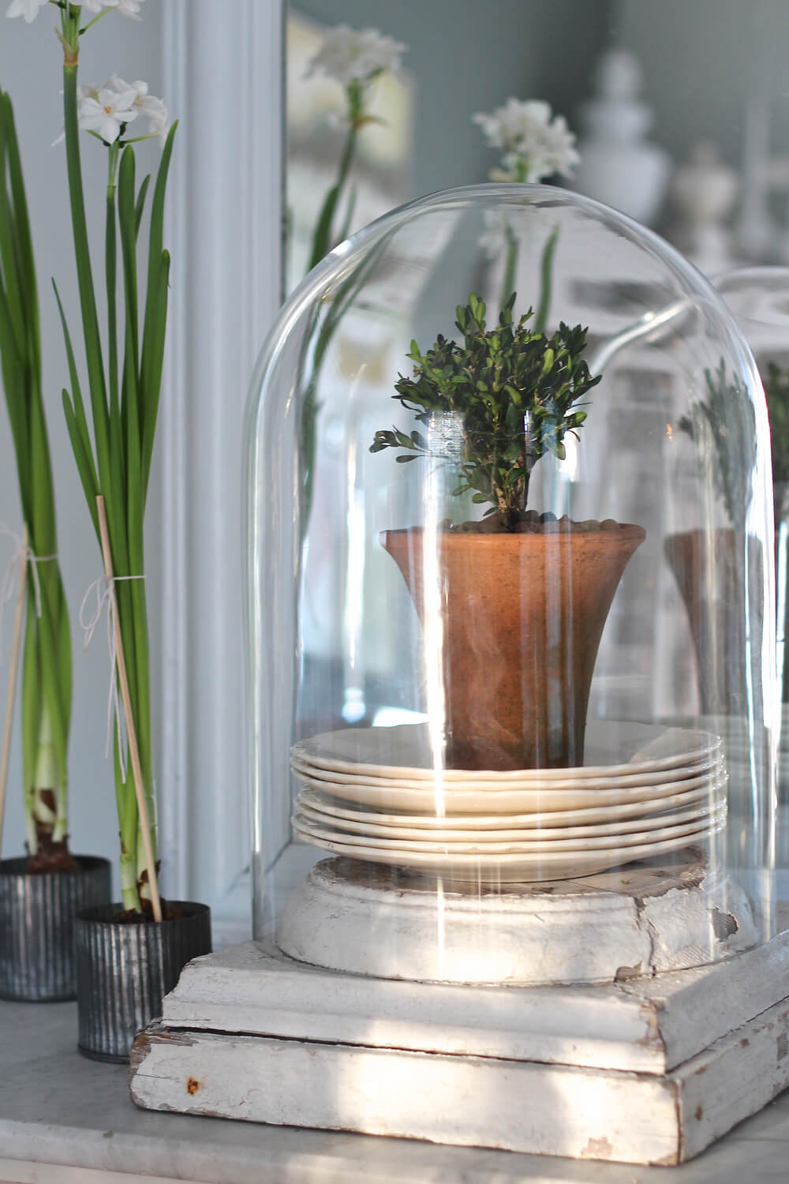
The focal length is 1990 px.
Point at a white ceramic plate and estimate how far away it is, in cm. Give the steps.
Position in the image: (497, 796)
Endpoints: (302, 781), (717, 774)
Span in the image = sqrt((717 - 302)^2 + (781 - 774)^2) = 415 px
Actual span ≈ 19.5 cm
Distance = focal length * actual span / span in the image = 1990 * 19.5 / 415 = 93.5 cm
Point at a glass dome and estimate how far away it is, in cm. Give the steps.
Position in the image: (507, 605)
Endpoints: (502, 185), (519, 978)
Span in the image = sqrt((519 - 502)^2 + (978 - 185)^2) = 793 px
Actual span ≈ 40.5 cm
Distance = focal length * actual span / span in the image = 1990 * 40.5 / 793 = 101.6 cm
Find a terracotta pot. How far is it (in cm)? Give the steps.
Position in the image: (516, 637)
Endpoints: (511, 767), (518, 535)
Span in the image = sqrt((518 - 511)^2 + (767 - 535)^2) = 232 px
Actual span ≈ 11.2 cm
Distance = focal length * actual span / span in the image = 1990 * 11.2 / 232 = 96.1 cm
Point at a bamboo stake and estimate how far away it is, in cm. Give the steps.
Position in the image: (128, 717)
Endpoints: (99, 494), (156, 920)
Span in the image = sqrt((156 - 99)^2 + (920 - 494)^2) = 430 px
Actual span ≈ 22.4 cm
Distance = focal length * actual span / span in the image = 1990 * 22.4 / 430 = 103.7 cm
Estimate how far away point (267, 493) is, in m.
1.089
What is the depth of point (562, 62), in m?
1.289
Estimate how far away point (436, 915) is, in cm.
93.3
